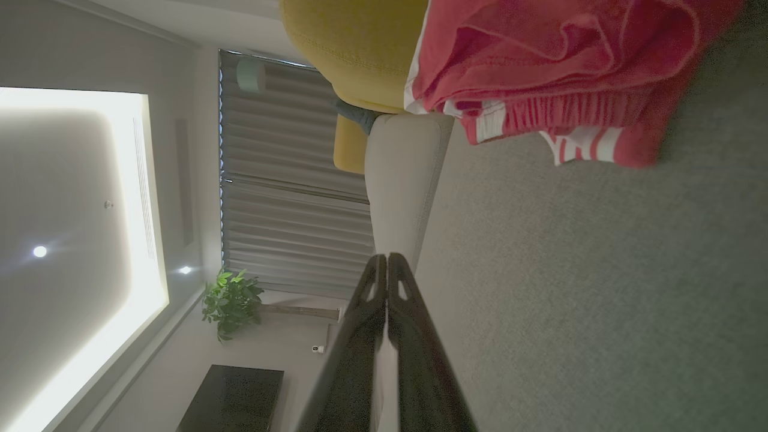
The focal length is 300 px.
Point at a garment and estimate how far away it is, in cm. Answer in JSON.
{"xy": [558, 66], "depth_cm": 11.4}
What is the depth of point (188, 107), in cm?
332.5
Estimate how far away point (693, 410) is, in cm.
10.4
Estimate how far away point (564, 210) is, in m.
0.172
